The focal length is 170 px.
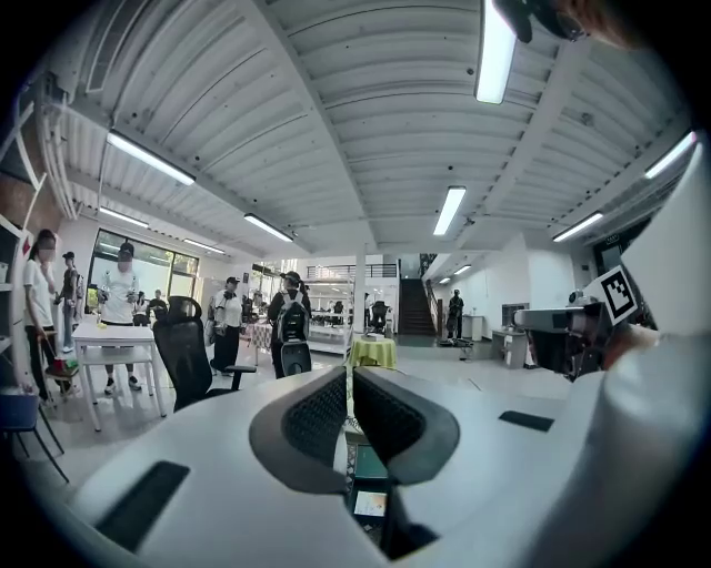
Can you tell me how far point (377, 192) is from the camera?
229.8 cm

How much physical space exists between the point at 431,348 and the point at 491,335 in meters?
1.986

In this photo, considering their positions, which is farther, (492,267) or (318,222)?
(492,267)

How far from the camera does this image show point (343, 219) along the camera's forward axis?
3.093m

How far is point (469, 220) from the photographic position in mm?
2205

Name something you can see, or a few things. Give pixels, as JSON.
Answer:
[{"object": "bandage box", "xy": [369, 505]}]

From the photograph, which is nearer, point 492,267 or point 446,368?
point 446,368

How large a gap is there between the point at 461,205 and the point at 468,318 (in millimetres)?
3677

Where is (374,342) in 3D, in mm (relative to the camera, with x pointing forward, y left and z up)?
(2217, -317, -809)

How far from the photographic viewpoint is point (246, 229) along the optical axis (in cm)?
338.6

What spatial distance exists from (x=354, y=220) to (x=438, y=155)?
1.688 metres

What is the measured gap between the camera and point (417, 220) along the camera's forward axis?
3009 millimetres

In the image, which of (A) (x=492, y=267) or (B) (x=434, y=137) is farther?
(A) (x=492, y=267)

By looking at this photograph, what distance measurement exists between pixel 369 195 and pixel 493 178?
180.9cm

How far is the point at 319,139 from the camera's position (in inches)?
56.18

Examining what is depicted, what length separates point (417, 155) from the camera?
5.154 ft

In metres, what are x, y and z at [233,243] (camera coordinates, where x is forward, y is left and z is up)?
(3.894, 3.162, 1.080)

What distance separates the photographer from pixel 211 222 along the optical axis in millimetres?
2938
